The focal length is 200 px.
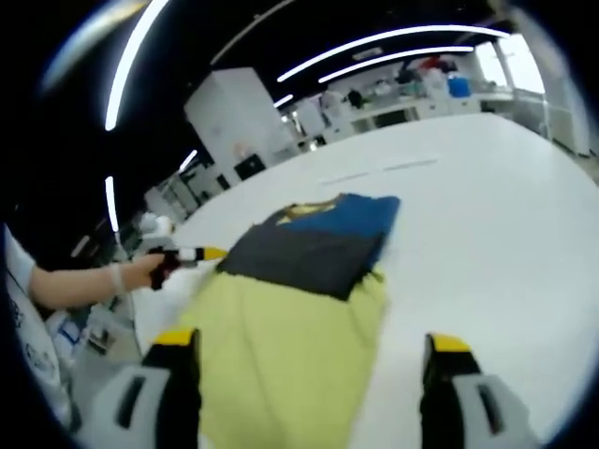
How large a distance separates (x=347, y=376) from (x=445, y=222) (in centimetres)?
20.4

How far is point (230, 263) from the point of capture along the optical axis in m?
0.36

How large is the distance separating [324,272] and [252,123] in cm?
302.2

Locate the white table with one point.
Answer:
(487,206)

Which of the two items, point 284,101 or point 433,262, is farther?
point 284,101

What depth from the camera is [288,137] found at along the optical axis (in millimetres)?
2451

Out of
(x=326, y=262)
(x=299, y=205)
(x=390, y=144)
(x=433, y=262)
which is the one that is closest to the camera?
(x=433, y=262)

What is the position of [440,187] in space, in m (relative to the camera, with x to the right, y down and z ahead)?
(0.212, -0.087, 0.257)

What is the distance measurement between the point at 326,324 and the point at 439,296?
0.11 metres

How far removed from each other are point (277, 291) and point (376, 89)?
6.29m

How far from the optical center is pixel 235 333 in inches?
8.48

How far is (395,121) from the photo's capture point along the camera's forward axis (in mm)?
2540

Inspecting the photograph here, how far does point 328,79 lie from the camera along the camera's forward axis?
435.1 centimetres

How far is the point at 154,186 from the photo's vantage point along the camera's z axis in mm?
4266

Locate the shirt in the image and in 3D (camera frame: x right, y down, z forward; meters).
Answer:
(299, 299), at (-0.010, 0.065, 0.212)

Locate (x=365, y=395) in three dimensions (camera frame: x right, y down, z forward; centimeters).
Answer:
(4.2, 11.3, 10.7)

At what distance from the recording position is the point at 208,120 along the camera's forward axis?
2421 millimetres

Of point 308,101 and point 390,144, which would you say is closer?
point 390,144

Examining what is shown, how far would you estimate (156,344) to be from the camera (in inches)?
2.63
